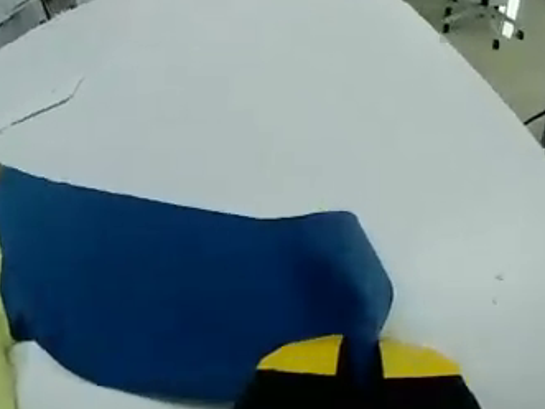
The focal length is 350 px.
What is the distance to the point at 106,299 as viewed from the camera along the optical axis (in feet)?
0.64

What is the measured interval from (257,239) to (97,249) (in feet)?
0.37

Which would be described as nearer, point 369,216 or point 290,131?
point 369,216

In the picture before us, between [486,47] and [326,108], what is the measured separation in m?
1.99

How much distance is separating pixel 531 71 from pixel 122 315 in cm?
211.0

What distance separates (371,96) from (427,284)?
0.18 m

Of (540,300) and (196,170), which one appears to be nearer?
(540,300)

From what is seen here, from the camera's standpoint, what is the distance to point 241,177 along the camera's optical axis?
0.26 metres

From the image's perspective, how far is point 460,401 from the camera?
0.219ft

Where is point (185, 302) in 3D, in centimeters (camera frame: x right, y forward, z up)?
(-5.0, 18.4, -5.4)

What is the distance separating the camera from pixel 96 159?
1.005ft

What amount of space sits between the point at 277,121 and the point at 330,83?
0.224 feet

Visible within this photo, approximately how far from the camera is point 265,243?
199mm

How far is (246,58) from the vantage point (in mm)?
363

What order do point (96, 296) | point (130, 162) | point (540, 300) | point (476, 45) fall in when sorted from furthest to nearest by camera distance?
point (476, 45)
point (130, 162)
point (96, 296)
point (540, 300)

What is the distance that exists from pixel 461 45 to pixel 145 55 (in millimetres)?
1917

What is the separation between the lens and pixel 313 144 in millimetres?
259

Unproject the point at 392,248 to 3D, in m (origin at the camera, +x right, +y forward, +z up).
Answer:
(0.067, 0.188, -0.026)

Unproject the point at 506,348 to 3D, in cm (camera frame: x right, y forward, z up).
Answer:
(11.2, 13.6, -7.7)

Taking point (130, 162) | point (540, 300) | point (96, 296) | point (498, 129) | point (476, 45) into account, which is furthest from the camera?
point (476, 45)

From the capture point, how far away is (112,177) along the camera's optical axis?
0.29 m

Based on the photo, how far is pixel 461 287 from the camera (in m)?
0.16

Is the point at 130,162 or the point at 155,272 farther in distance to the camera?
the point at 130,162
